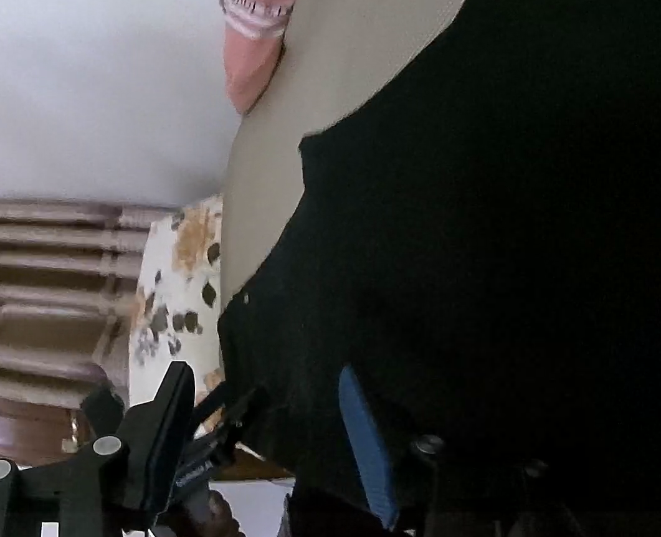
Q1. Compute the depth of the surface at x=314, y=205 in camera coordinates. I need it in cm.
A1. 26.6 cm, roughly.

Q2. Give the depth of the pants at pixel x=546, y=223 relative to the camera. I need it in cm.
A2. I'd estimate 10.6 cm.

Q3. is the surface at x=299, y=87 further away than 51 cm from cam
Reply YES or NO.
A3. NO.

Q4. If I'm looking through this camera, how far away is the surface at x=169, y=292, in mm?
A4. It's 886 mm away.

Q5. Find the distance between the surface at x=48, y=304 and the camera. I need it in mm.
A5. It's about 1004 mm away.

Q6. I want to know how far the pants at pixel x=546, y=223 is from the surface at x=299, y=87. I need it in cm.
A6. roughly 34.0 cm

